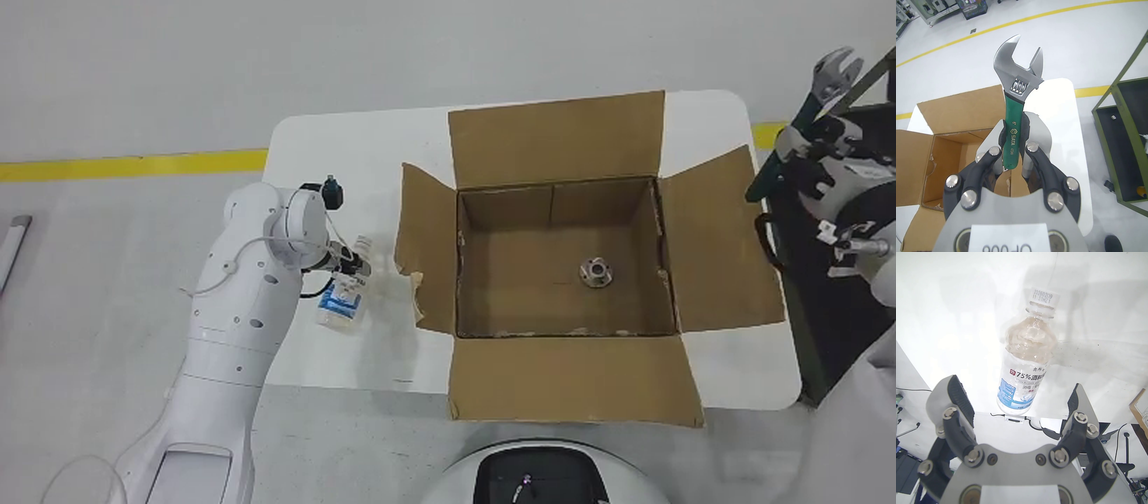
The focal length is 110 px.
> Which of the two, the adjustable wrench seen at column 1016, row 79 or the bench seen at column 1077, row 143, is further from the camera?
The bench.
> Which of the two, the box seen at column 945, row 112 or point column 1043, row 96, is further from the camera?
Point column 1043, row 96.
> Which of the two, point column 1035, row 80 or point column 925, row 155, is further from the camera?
Point column 925, row 155.
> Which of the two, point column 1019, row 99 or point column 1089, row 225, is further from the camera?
Point column 1089, row 225.
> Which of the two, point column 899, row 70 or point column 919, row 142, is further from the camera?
Point column 899, row 70.
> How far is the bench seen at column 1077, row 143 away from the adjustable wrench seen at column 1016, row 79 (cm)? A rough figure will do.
40 centimetres.
